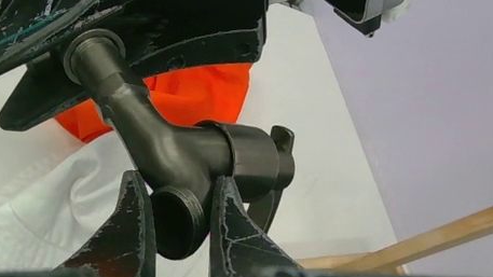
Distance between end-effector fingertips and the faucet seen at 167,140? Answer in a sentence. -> From the end effector fingertips to the faucet seen at 167,140 it is 1.5 centimetres.
